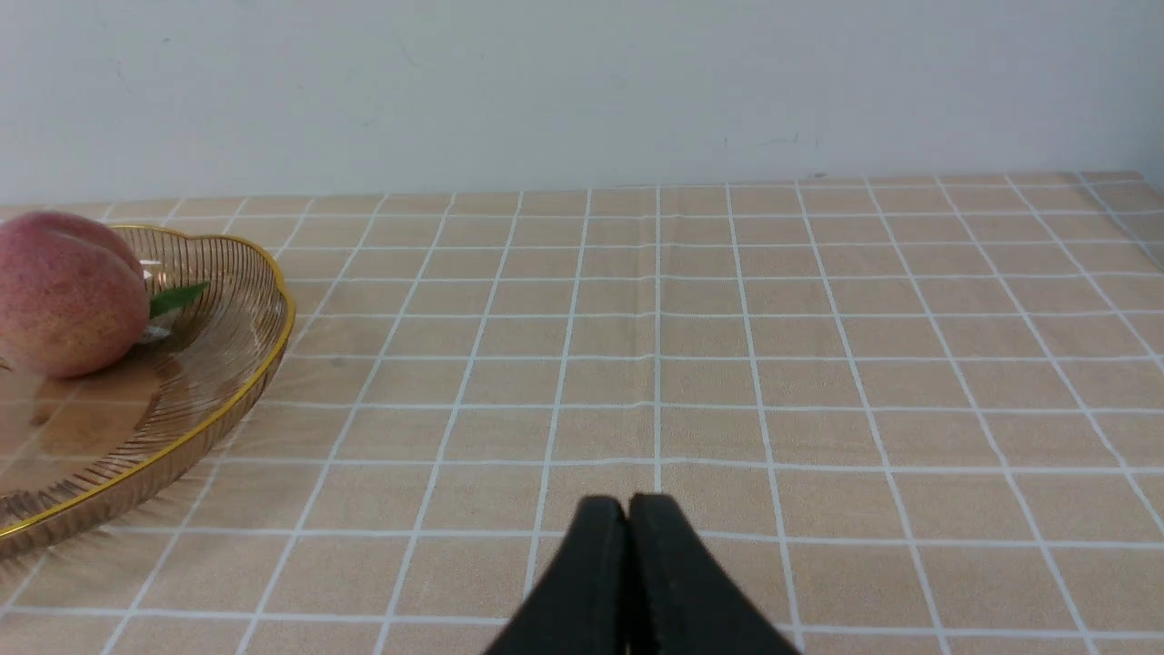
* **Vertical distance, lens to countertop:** 257 millimetres
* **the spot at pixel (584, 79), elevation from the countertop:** 78 millimetres
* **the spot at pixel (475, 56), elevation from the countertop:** 95 millimetres
